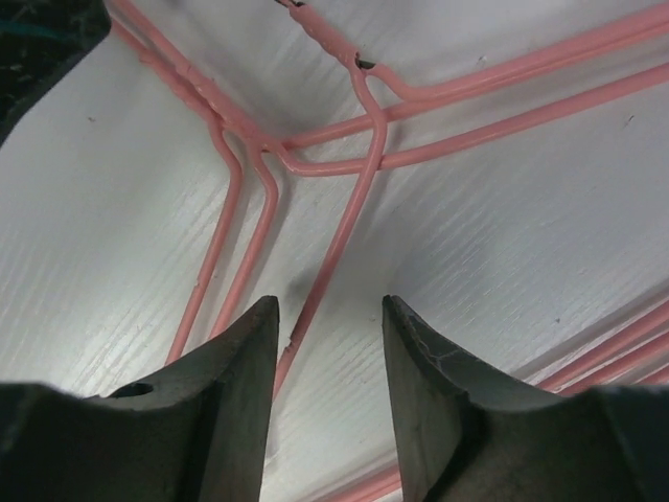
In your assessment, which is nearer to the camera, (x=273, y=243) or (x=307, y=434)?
(x=273, y=243)

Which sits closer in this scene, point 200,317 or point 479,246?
point 479,246

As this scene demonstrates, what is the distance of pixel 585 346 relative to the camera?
14.4cm

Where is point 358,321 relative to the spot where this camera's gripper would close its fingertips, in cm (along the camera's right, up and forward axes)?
(1.0, -0.7, 0.7)

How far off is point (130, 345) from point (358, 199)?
108mm

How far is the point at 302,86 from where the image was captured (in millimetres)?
137

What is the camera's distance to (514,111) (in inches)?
5.06

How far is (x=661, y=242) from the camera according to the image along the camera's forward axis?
0.431ft

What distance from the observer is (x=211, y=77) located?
0.462 feet

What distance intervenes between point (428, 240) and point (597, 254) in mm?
51

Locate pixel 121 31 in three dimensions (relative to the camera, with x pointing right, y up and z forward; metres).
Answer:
(-0.067, 0.069, 0.141)

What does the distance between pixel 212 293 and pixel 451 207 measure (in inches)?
3.48

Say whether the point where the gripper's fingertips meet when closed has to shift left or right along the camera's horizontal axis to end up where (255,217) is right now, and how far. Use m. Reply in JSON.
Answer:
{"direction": "left", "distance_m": 0.025}

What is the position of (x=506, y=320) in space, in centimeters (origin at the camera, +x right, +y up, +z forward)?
(5.6, -2.3, 14.7)

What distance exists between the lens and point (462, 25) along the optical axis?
125 mm

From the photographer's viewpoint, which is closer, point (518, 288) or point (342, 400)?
point (518, 288)

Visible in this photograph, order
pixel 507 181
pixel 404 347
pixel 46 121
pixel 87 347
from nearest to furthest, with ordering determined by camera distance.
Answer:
pixel 404 347, pixel 507 181, pixel 46 121, pixel 87 347

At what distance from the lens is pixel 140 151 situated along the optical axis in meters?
0.15

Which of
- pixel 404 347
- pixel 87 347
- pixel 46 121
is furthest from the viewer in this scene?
pixel 87 347

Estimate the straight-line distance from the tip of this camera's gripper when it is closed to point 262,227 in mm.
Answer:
34

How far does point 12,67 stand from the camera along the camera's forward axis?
8.1 cm

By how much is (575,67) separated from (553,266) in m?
0.06

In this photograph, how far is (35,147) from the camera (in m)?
0.16

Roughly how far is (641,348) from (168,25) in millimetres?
179

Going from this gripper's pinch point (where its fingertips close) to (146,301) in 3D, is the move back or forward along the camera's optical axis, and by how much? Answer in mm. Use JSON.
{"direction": "forward", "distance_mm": 20}

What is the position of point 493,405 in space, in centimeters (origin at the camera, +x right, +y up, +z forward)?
(2.2, -2.2, 6.3)

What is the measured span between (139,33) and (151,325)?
0.10 metres
